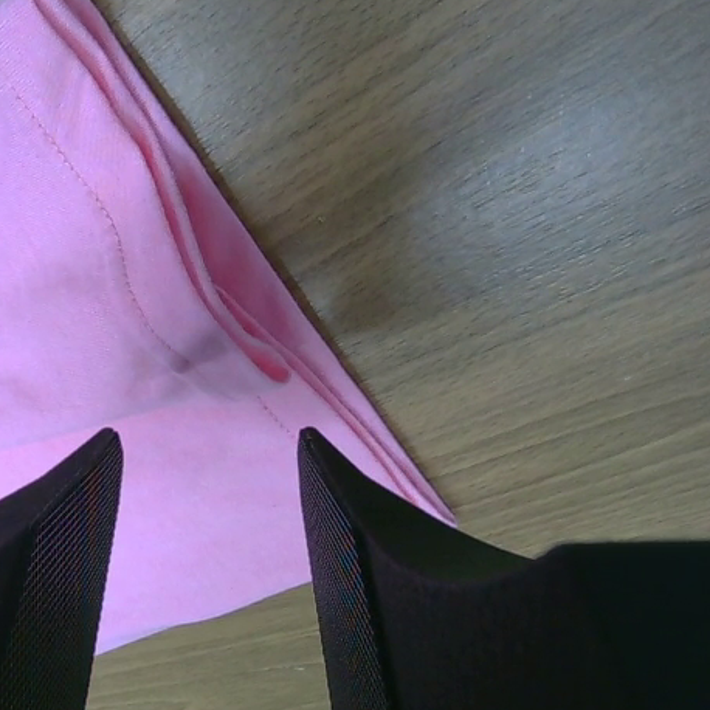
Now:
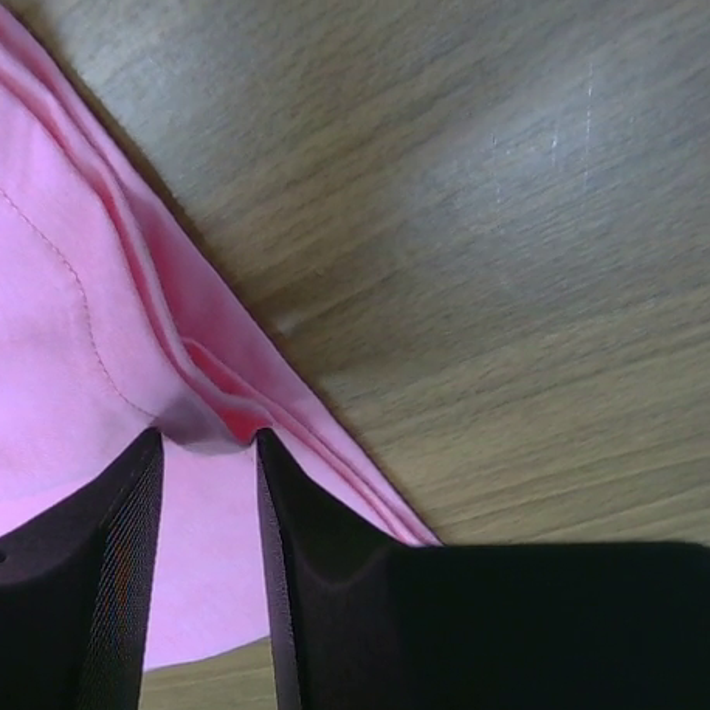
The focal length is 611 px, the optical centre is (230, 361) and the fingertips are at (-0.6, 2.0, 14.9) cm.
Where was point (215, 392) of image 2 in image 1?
[240, 334]
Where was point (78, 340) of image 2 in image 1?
[112, 280]
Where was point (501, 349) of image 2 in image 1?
[491, 291]
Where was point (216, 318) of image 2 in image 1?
[238, 265]
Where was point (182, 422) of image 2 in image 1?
[207, 360]
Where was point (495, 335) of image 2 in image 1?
[485, 277]
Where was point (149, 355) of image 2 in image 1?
[182, 293]
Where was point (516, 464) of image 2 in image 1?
[511, 408]
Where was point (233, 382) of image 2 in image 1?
[253, 327]
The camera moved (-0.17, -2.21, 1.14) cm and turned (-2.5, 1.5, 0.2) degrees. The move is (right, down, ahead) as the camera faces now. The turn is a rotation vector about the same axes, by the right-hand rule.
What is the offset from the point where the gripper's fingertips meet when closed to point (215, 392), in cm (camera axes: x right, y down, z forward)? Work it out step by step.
In image 1: (240, 334)
Lens distortion: small
Corrected for the turn = (240, 334) rotated by (2.5, -1.5, -0.2) degrees = (224, 307)
Shift in y = 307 - 392 = -85 px
Pixels from centre = 307 - 361 = -54 px
Depth = (focal length × move down - pixels from centre × move ahead) / shift = (611 × (-2.21) - (-54) × 1.14) / (-85) = (-1350.31 - (-61.56)) / (-85) = -1288.75 / (-85) = 15.2 cm
Right of the camera = (x - centre x) × depth / focal length = (215 - 230) × 15.2 / 611 = -0.4 cm
Down from the camera = (y - centre y) × depth / focal length = (392 - 361) × 15.2 / 611 = 0.8 cm
Offset = (right, down, depth) - fingertips = (-0.4, 0.8, 15.2) - (-0.6, 2.0, 14.9) = (0.2, -1.2, 0.3) cm
Between the fingers? maybe
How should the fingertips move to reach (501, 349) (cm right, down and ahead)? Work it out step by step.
In image 1: (491, 291)
Lens distortion: small
Corrected for the turn = (491, 291) rotated by (2.5, -1.5, -0.2) degrees = (473, 264)
Shift in y = 264 - 349 = -85 px
Pixels from centre = 264 - 361 = -97 px
Depth = (focal length × move down - pixels from centre × move ahead) / shift = (611 × (-2.21) - (-97) × 1.14) / (-85) = (-1350.31 - (-110.58)) / (-85) = -1239.73 / (-85) = 14.6 cm
Right of the camera = (x - centre x) × depth / focal length = (501 - 230) × 14.6 / 611 = 6.5 cm
Down from the camera = (y - centre y) × depth / focal length = (349 - 361) × 14.6 / 611 = -0.3 cm
Offset = (right, down, depth) - fingertips = (6.5, -0.3, 14.6) - (-0.6, 2.0, 14.9) = (7.1, -2.3, -0.3) cm
Between the fingers? no
